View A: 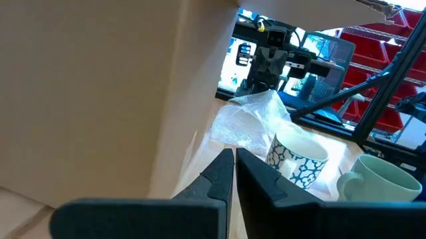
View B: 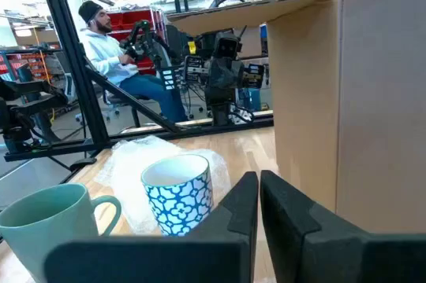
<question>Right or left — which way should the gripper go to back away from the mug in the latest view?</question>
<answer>right</answer>
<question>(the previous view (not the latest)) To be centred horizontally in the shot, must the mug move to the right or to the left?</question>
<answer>left</answer>
